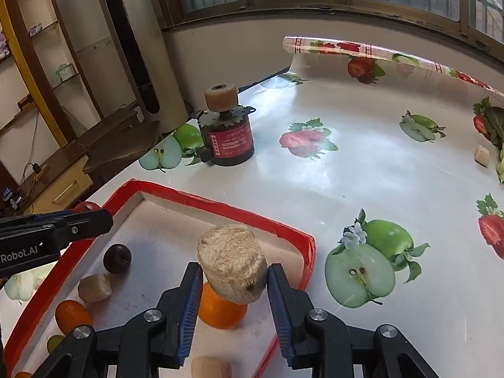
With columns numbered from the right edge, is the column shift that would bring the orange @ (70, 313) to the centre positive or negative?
negative

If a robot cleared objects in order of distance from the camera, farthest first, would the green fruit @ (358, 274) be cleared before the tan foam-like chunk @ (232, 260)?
yes

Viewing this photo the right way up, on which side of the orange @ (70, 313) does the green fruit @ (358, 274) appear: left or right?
right

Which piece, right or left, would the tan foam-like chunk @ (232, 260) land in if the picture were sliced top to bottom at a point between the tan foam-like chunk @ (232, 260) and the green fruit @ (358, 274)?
left

